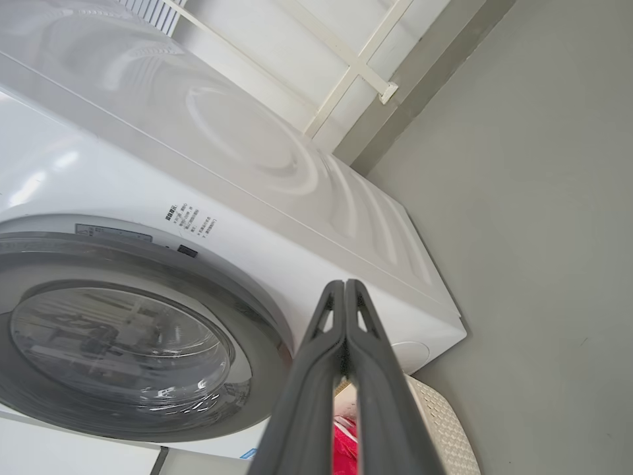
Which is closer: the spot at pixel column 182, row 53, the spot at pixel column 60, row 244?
The spot at pixel column 60, row 244
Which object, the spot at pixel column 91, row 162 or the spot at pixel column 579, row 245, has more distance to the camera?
The spot at pixel column 579, row 245
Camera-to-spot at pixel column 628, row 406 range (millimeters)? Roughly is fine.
Approximately 333 millimeters
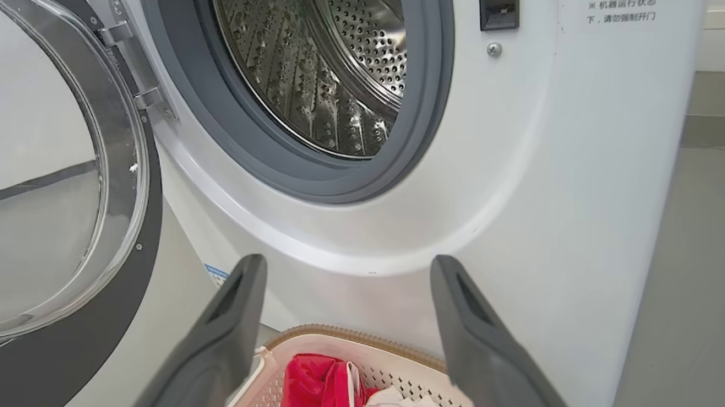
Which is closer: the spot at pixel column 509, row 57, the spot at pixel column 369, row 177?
The spot at pixel column 509, row 57
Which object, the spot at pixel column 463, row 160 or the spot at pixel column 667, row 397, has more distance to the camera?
The spot at pixel column 667, row 397
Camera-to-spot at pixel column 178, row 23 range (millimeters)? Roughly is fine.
Approximately 439 millimeters
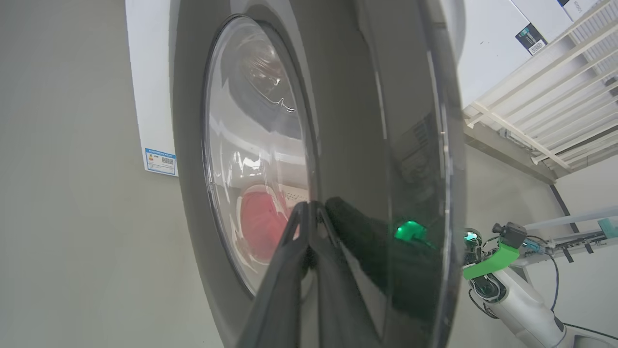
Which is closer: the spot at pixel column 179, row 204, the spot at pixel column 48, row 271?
The spot at pixel column 48, row 271
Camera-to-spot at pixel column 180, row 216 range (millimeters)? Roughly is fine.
Approximately 690 millimeters
